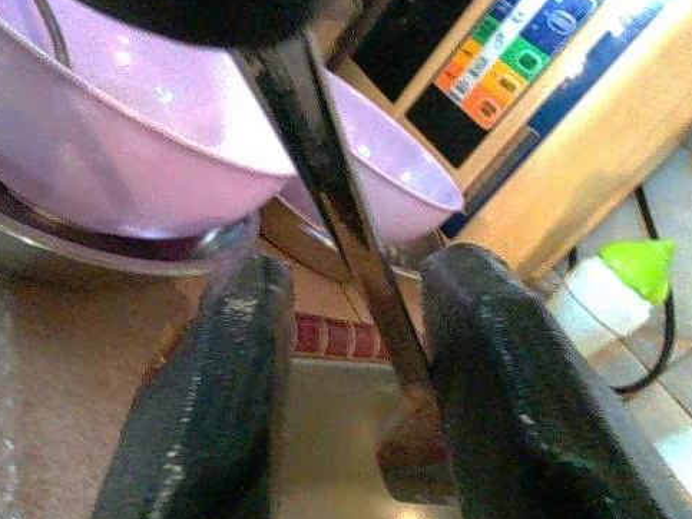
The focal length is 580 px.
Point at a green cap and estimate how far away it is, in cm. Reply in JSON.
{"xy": [642, 264], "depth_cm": 35.1}
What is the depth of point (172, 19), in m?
0.04
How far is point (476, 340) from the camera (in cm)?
7.1
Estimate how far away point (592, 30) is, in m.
0.34
